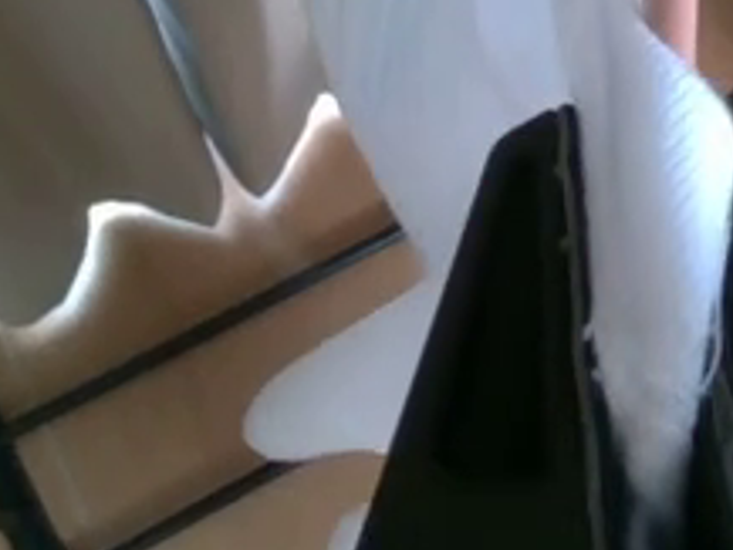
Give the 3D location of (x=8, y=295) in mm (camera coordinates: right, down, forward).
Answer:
(-333, 16, 1103)

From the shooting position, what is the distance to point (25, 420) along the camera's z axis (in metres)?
1.159

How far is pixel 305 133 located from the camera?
1236mm

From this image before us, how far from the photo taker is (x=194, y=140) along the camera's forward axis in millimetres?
986

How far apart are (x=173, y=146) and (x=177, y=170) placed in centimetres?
6.8

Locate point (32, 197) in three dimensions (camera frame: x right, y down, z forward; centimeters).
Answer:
(-28.2, -6.9, 98.9)

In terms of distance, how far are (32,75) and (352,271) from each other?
492 millimetres

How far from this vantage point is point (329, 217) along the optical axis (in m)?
1.213

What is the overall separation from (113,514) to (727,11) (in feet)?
2.919

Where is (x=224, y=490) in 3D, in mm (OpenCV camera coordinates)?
(-136, 212, 1141)

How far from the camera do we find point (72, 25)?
0.695 metres

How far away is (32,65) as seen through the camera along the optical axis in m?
0.752

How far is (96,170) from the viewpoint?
104.0 cm

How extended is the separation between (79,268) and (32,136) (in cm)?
32.2

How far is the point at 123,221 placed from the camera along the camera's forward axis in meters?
1.213

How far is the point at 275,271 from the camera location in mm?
1201
